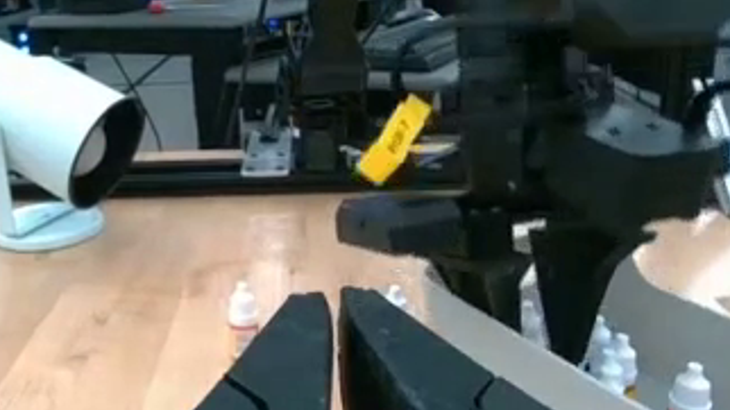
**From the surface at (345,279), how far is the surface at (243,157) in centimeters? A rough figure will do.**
Roughly 29 cm

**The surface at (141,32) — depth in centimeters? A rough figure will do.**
Roughly 121 cm

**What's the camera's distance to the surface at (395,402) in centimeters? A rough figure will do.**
Roughly 8 cm

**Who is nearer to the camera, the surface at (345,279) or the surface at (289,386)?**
The surface at (289,386)

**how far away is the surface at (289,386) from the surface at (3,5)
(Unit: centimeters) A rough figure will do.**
Roughly 451 cm

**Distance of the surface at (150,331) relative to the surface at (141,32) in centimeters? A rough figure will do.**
Roughly 85 cm

